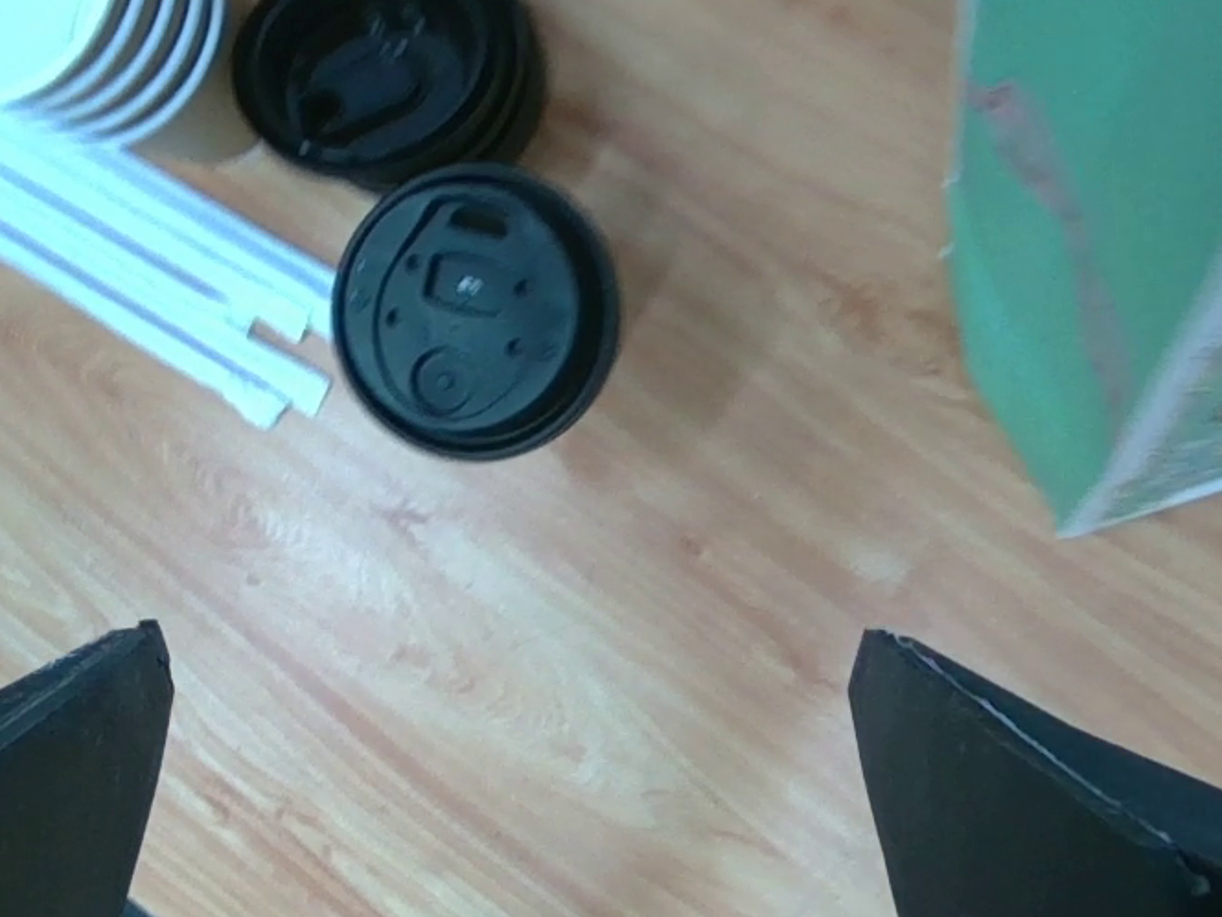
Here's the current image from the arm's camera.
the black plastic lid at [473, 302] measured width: 9 cm
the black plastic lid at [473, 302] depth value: 35 cm
